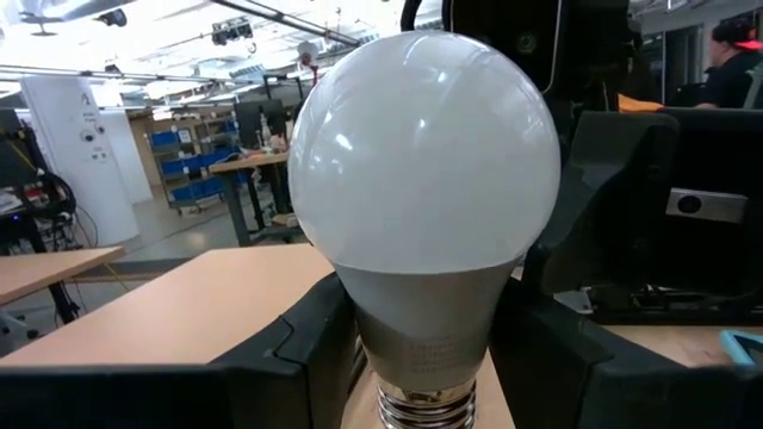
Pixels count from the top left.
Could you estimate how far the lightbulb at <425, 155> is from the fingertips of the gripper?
Right now, the lightbulb at <425, 155> is 5.1 centimetres from the gripper tips.
